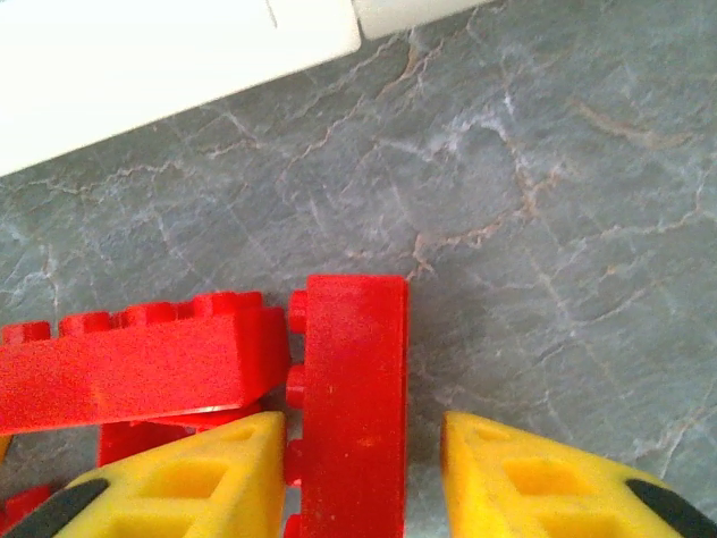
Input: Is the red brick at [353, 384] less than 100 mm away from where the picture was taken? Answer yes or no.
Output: yes
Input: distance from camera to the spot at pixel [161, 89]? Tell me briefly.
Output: Looks like 93 mm.
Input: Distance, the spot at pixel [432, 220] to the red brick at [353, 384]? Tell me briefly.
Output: My estimate is 49 mm.
